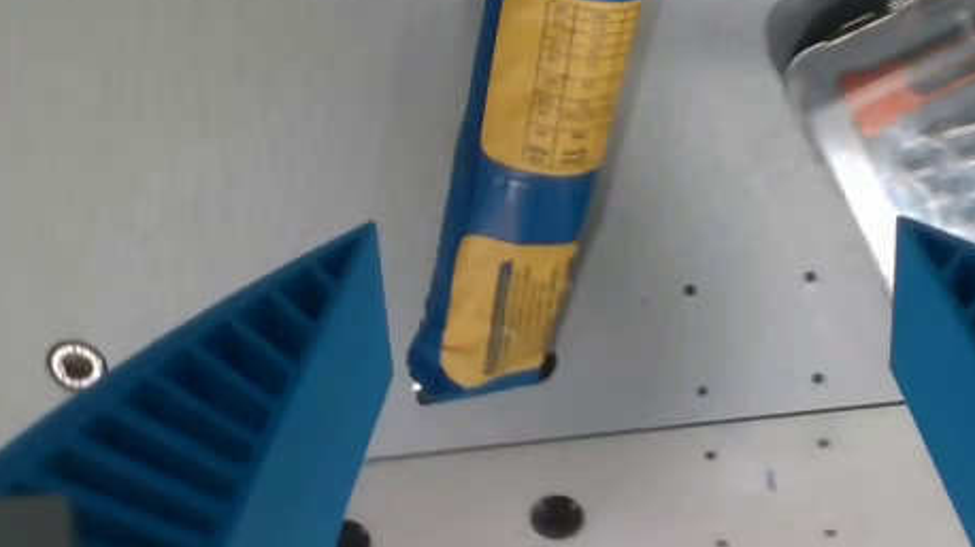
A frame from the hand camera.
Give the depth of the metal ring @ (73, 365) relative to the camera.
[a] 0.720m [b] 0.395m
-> [b]
